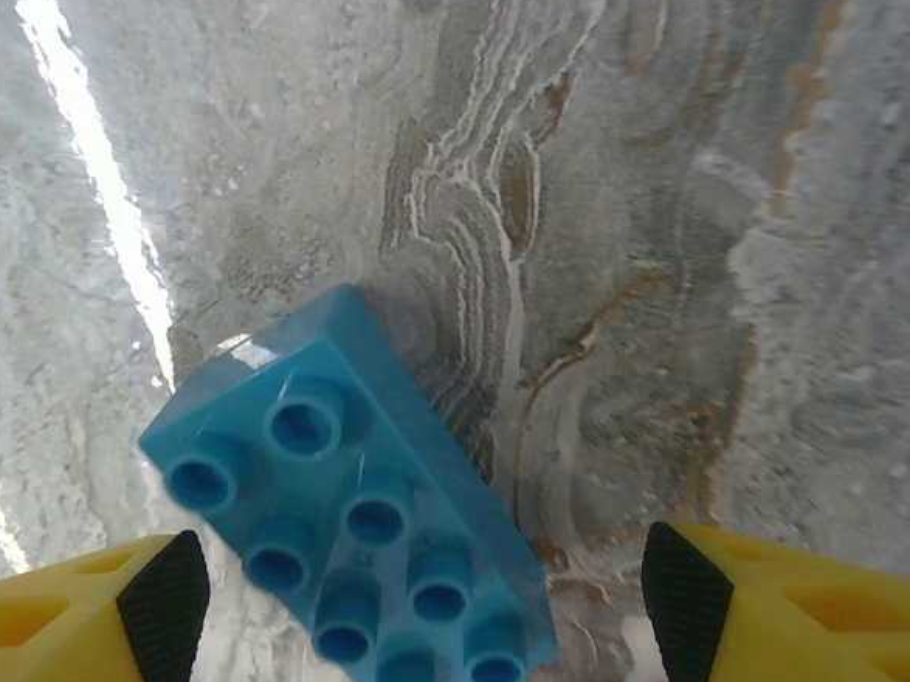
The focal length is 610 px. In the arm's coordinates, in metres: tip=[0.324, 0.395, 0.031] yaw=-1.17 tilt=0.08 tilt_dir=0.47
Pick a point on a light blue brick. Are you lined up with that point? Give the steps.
Light blue brick: pixel (360, 527)
Going straight down, the gripper lands at: (422, 555)
Error right in the image ≈ -0.008 m
Error up in the image ≈ 0.013 m
Image right, in the arm's axes = (cos(yaw), sin(yaw)) = (cos(-1.17), sin(-1.17)) = (0.390, -0.921)
Image up, in the arm's axes = (-sin(yaw), cos(yaw)) = (0.921, 0.390)
Move = error right × image right + error up × image up = -0.008 × (0.390, -0.921) + 0.013 × (0.921, 0.390) = (0.009, 0.012) m
New position = tip + move = (0.324, 0.395) + (0.009, 0.012) = (0.333, 0.407) m
Length of the move = √(0.009² + 0.012²) = 0.015 m
Lined up (within 0.02 m)? 0.015 < 0.02, so yes
